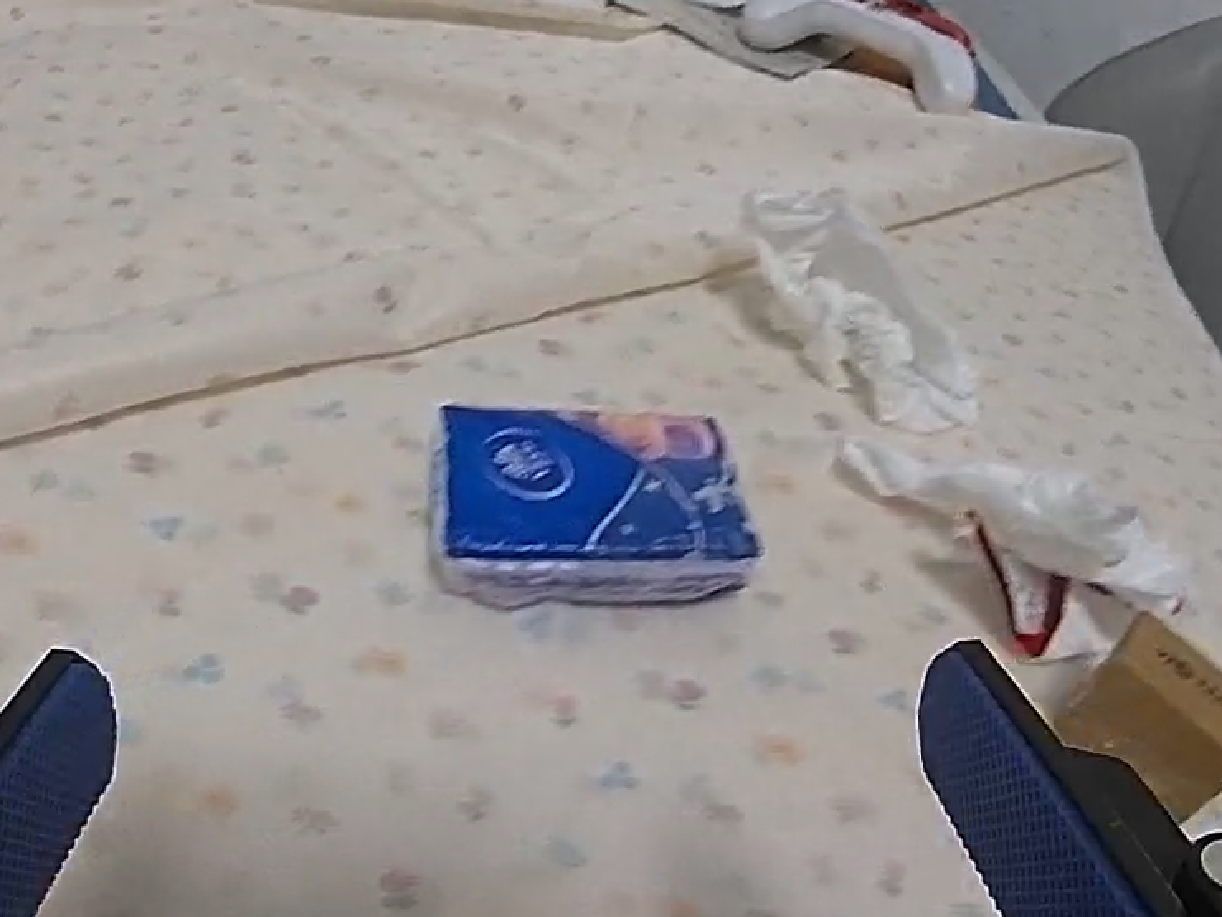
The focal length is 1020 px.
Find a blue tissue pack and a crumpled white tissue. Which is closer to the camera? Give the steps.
Blue tissue pack: pixel (588, 506), depth ≈ 23.2 cm
Crumpled white tissue: pixel (861, 308), depth ≈ 32.0 cm
Depths: 23.2 < 32.0
Closer to the camera: blue tissue pack
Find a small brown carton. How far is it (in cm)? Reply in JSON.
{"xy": [1166, 712], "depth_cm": 19.6}
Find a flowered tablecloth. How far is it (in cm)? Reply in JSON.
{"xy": [18, 341], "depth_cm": 24.6}
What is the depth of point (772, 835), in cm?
19.3
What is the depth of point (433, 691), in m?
0.209
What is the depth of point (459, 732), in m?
0.202
